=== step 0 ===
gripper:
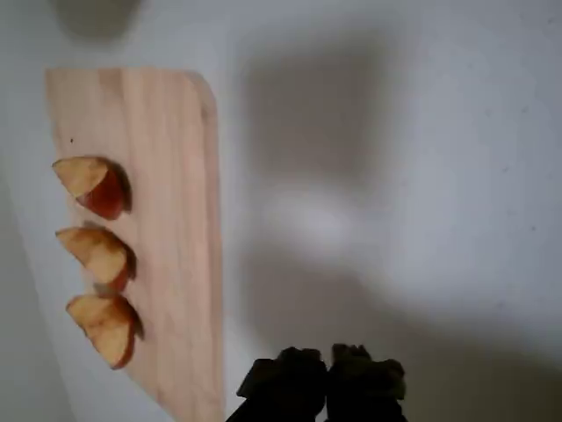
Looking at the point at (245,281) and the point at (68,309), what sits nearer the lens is the point at (245,281).
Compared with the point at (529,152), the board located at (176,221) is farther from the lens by 0.074 m.
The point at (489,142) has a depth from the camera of 0.064 m.
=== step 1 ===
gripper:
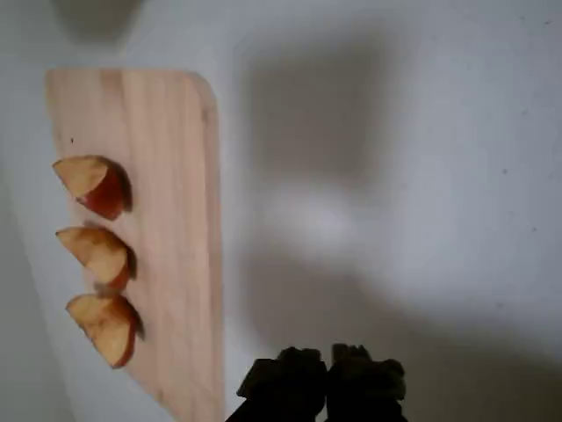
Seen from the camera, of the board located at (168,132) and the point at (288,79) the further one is the board located at (168,132).
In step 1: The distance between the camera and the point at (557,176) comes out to 0.059 m.
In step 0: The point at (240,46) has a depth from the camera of 0.093 m.
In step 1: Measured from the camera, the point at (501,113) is 0.062 m away.
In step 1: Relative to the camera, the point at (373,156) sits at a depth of 0.079 m.
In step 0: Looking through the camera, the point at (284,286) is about 0.112 m away.
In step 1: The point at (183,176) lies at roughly 0.123 m from the camera.
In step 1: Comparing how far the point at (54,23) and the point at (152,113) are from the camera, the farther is the point at (54,23).
